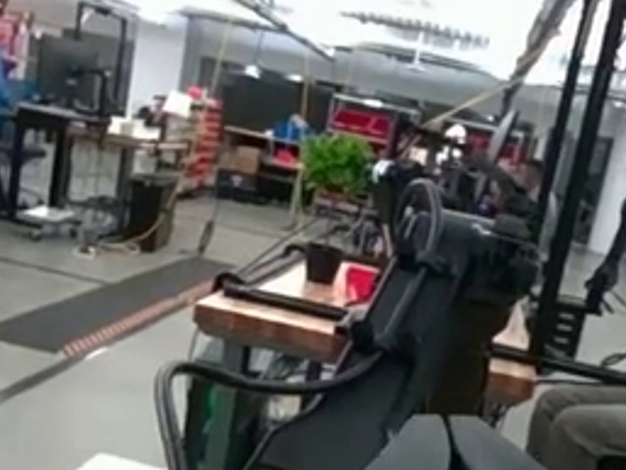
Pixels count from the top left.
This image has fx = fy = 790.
> What's the straight distance from the point at <522, 20> over to the point at <337, 154> (cm)? No need to be exact. Say it as you would aloud.
Three hundred twenty-four centimetres
> Roughly how much farther back than the point at <337, 154> is the point at <466, 52> (cm)? No need to be exact. Say it as you would aloud.
Two hundred ninety-one centimetres
> Are the camera and the point at <91, 59> separated by more than 770 centimetres? (yes/no)
No
